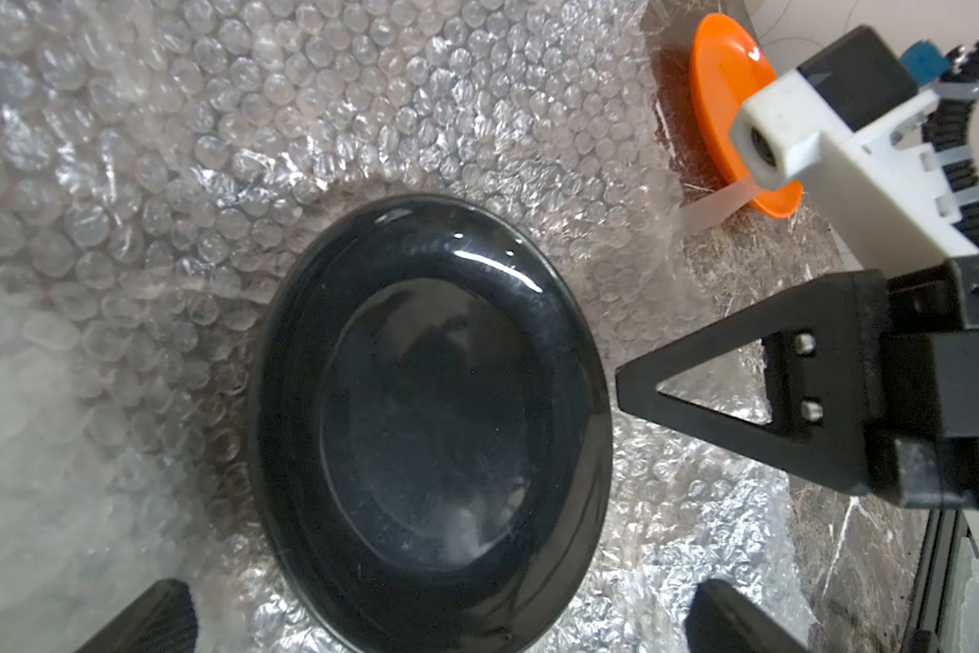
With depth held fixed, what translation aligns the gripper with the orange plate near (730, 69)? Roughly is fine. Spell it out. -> right: nine inches and up: three inches
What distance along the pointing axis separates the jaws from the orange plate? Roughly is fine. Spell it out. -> fourteen inches
